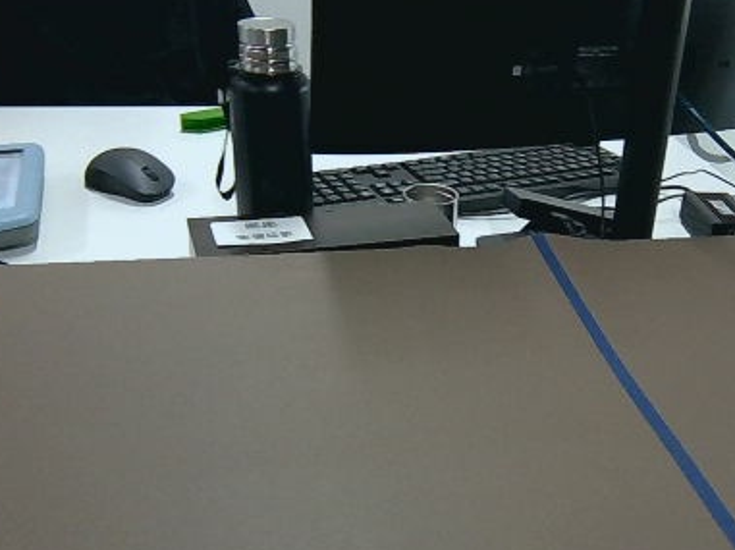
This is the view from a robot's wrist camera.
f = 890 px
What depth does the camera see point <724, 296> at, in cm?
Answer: 61.6 cm
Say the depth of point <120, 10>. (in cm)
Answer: 140.8 cm
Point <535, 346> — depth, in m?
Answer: 0.553 m
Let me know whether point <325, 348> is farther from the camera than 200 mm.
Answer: yep
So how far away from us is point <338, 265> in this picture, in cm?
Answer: 64.4 cm
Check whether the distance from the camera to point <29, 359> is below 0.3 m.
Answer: nope
